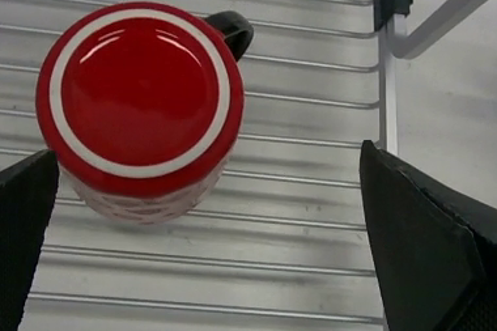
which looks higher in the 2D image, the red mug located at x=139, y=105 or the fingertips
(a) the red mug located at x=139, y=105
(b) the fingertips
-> a
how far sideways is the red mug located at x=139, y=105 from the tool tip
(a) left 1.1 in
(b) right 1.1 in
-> a
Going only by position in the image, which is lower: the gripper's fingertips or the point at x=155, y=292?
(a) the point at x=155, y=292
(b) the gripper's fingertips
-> a
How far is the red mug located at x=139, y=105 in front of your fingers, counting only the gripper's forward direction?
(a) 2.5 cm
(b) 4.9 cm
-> b
